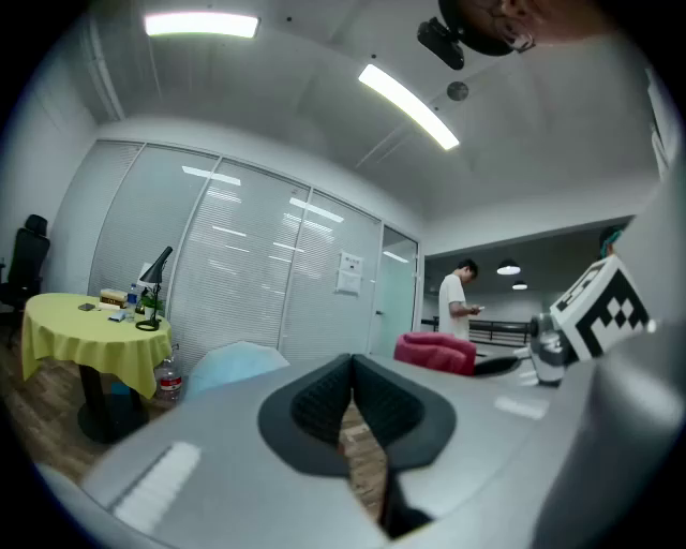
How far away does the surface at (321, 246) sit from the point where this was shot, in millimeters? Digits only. 1897
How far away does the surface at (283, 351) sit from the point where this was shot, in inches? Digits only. 61.2
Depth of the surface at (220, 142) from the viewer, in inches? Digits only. 52.4
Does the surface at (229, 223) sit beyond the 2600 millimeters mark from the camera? Nope.
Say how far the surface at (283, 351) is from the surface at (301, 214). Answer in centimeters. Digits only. 154.3
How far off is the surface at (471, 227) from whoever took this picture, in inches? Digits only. 89.3
